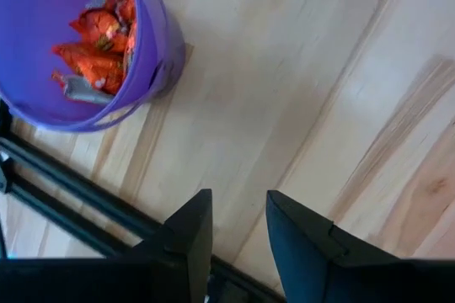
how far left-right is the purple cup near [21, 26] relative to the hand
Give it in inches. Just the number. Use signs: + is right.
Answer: -7.0
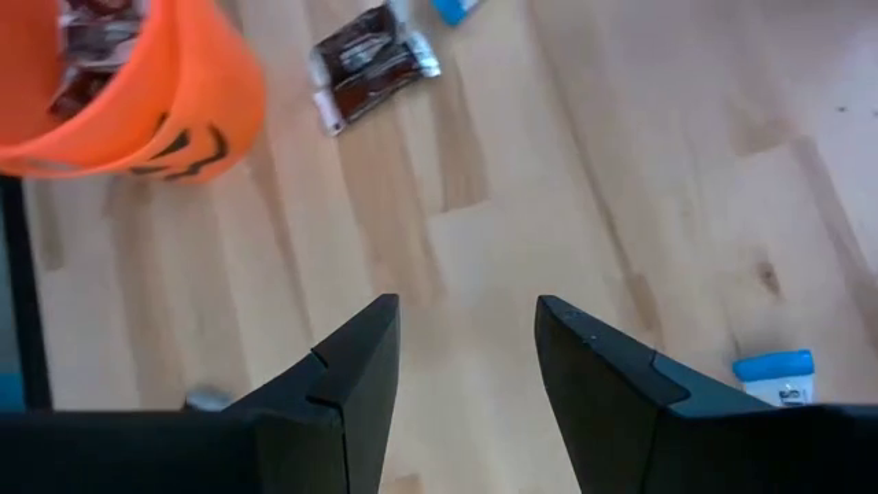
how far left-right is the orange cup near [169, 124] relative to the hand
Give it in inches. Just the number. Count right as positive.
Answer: -5.5
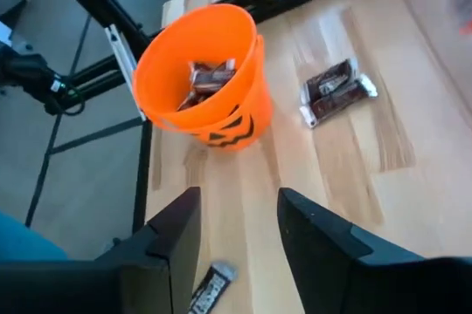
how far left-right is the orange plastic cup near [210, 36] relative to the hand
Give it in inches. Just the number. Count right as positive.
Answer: -0.9
